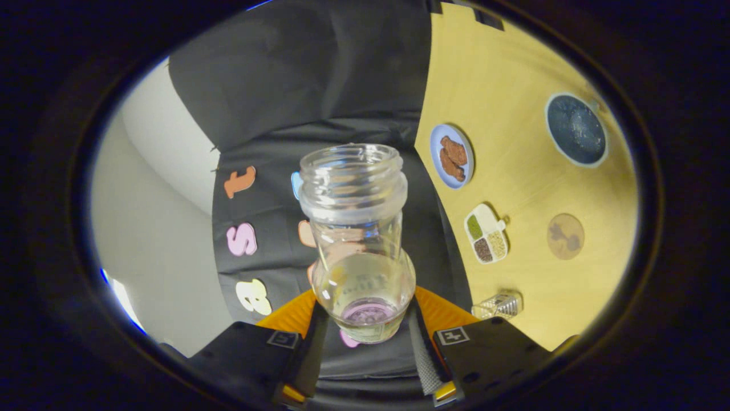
farther from viewpoint the spot at pixel (x=357, y=238) vs the spot at pixel (x=461, y=168)	The spot at pixel (x=461, y=168)
Euclidean the spot at pixel (x=268, y=330)–the spot at pixel (x=325, y=216)	7 centimetres
range to the spot at pixel (x=418, y=111)	89 centimetres
spatial distance the spot at pixel (x=510, y=202) to the spot at pixel (x=418, y=111)	88 centimetres
the spot at pixel (x=345, y=100) range from camera	80 centimetres
the spot at pixel (x=268, y=330) depth estimate	6 centimetres
the spot at pixel (x=510, y=202) vs the spot at pixel (x=325, y=216) farther	The spot at pixel (x=510, y=202)
the spot at pixel (x=461, y=168) ↔ the spot at pixel (x=345, y=100) distance	75 centimetres
